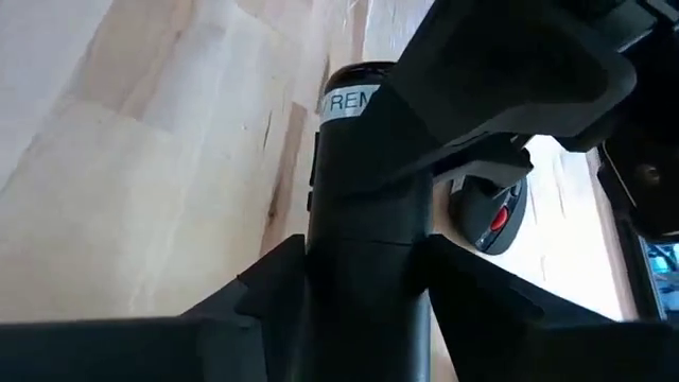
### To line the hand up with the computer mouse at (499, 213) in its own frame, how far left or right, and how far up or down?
The gripper should go 9.7 cm right and 4.0 cm down.

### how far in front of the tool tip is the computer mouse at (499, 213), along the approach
It's 11.6 cm.

